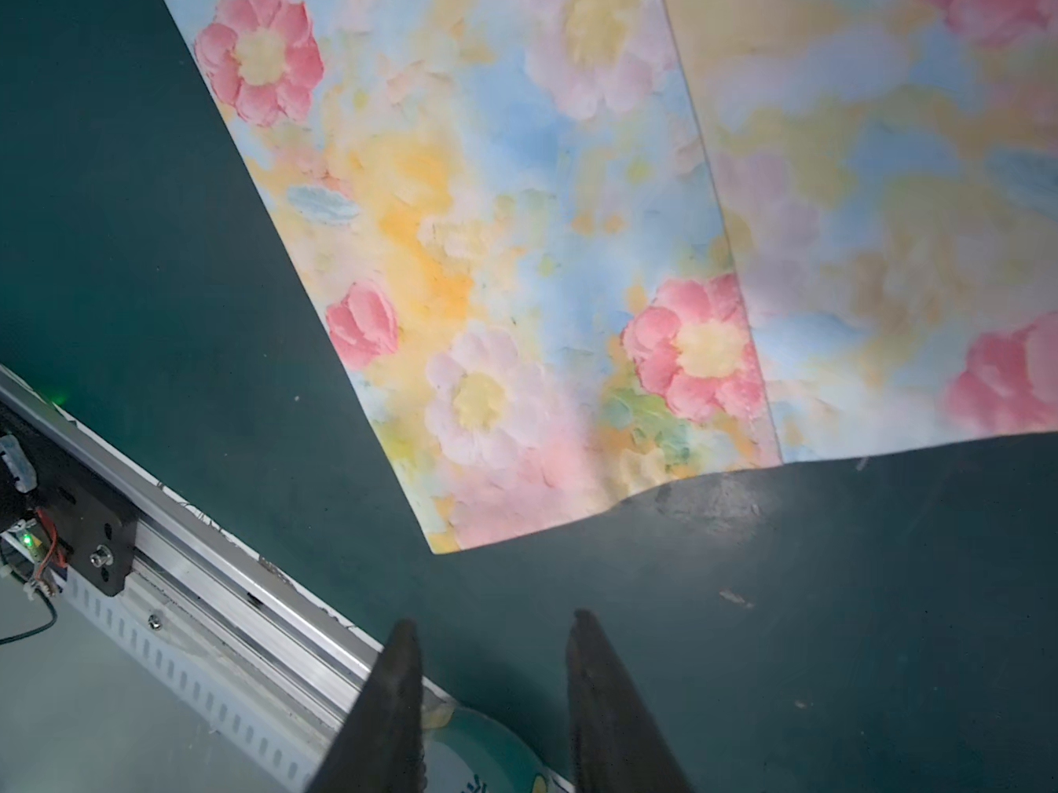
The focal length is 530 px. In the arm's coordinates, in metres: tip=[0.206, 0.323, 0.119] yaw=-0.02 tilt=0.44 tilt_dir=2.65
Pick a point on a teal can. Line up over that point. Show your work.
Teal can: at (485, 790)
Going straight down, the gripper lands at: (589, 421)
Gap right in the image ~ -0.030 m
Gap up in the image ~ -0.154 m
Image right, in the arm's axes = (cos(yaw), sin(yaw)) = (cos(-0.02), sin(-0.02)) = (1.000, -0.020)
Image up, in the arm's axes = (-sin(yaw), cos(yaw)) = (0.020, 1.000)
Move = gap right * image right + gap up * image up = -0.030 * (1.000, -0.020) + (-0.154) * (0.020, 1.000) = (-0.033, -0.153) m
New position = tip + move = (0.206, 0.323) + (-0.033, -0.153) = (0.173, 0.170) m
Distance to move = sqrt((-0.033)**2 + (-0.153)**2) = 0.157 m
Lined up before the move (within 0.02 m)? 0.157 >= 0.02, so no
